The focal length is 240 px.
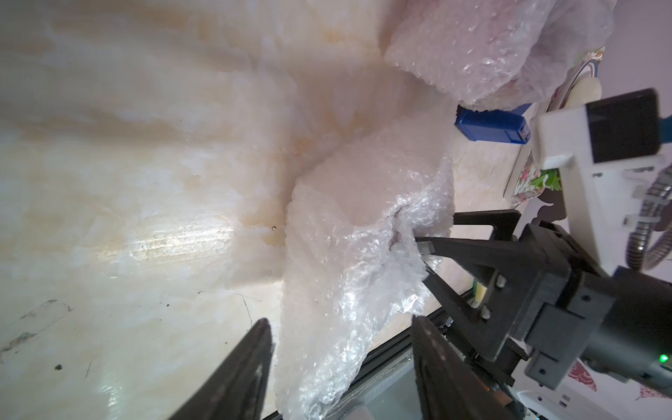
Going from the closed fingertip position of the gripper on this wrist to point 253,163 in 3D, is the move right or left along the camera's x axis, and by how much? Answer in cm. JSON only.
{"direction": "left", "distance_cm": 5.6}

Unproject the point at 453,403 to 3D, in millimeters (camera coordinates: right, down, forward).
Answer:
(31, 50, 63)

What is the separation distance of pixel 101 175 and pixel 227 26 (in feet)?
0.312

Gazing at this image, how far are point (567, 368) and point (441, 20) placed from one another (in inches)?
7.62

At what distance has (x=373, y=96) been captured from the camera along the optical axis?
195mm

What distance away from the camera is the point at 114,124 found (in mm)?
112

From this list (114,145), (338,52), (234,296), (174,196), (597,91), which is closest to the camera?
(114,145)

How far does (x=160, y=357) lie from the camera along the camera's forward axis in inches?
6.60

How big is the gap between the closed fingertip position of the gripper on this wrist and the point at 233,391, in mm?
42

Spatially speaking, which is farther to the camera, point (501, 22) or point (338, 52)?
point (338, 52)

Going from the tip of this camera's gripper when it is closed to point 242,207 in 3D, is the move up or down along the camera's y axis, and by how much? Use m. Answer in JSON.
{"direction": "up", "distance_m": 0.048}

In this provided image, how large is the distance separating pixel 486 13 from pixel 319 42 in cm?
9.5

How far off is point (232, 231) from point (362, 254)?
0.311 ft

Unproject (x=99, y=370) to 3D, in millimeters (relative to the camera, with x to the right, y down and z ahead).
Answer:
(-149, 98, 147)

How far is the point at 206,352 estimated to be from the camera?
18.9 centimetres

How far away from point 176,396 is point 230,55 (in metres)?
0.238

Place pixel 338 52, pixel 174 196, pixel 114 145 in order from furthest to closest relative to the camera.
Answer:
1. pixel 338 52
2. pixel 174 196
3. pixel 114 145

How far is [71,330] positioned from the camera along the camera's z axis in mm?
131

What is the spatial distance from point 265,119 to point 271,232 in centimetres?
8.0

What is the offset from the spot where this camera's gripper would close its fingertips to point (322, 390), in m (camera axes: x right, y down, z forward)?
(-0.009, 0.052, 0.043)

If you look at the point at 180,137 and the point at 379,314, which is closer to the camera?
the point at 180,137

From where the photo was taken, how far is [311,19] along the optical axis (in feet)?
0.478

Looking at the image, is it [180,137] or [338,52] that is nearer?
[180,137]

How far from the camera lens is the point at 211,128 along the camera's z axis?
0.136 metres

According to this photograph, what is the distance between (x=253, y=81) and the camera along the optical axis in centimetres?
14.0

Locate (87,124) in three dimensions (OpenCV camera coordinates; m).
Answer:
(-0.114, -0.034, 0.107)

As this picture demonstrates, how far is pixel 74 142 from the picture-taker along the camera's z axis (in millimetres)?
107
